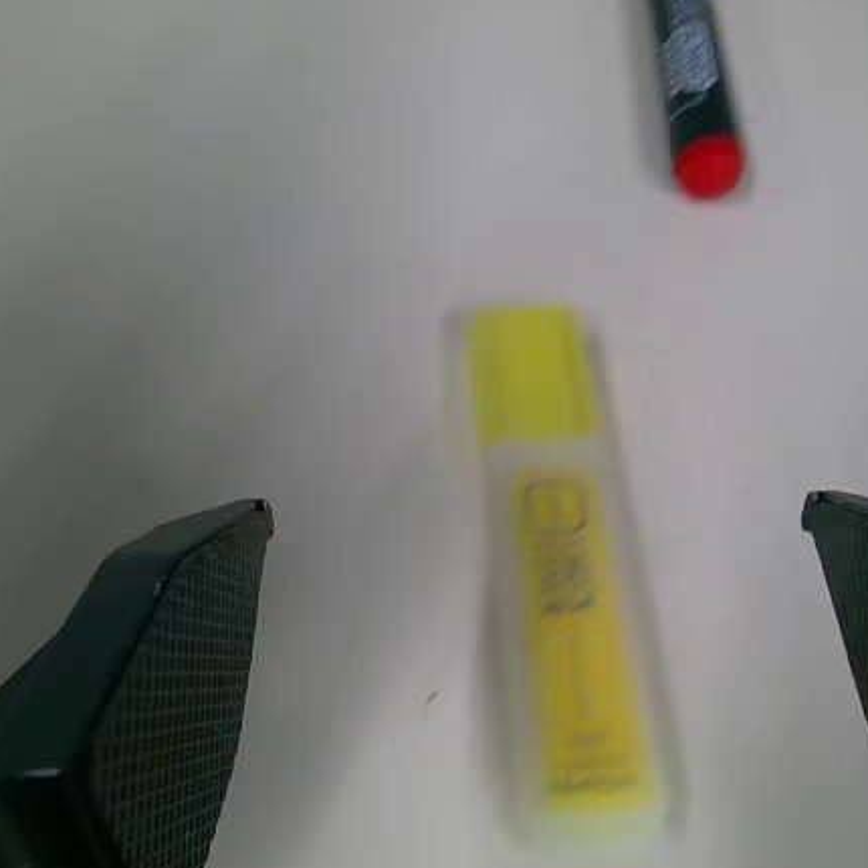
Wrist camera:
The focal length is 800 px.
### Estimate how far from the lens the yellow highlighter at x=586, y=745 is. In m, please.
~0.149 m

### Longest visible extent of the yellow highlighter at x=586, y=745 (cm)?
~12.2 cm

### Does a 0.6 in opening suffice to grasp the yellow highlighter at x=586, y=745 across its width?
No

